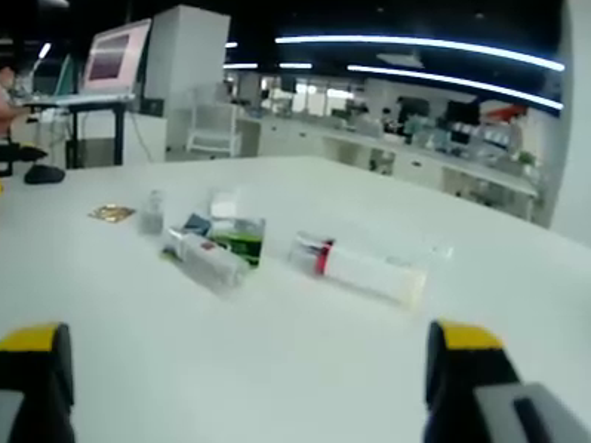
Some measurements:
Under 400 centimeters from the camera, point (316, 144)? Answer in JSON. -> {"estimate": true}
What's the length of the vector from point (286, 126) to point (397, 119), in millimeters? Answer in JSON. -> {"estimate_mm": 3235}
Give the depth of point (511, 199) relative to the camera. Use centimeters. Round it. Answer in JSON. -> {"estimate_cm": 305}
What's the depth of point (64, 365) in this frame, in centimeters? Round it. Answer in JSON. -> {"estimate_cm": 7}
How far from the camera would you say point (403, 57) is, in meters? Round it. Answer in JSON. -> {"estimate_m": 4.81}
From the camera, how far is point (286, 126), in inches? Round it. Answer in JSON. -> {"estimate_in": 122}
